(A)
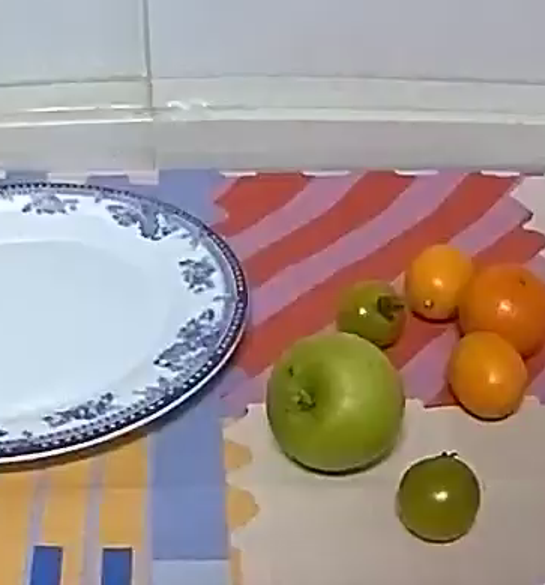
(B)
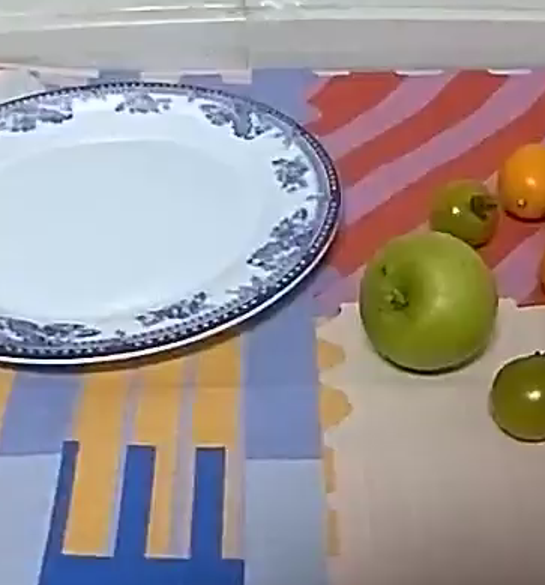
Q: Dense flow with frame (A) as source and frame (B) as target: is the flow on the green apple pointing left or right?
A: right
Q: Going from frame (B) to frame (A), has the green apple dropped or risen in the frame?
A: dropped
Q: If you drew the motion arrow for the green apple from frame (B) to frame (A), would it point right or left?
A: left
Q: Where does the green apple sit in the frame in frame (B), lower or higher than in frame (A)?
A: higher
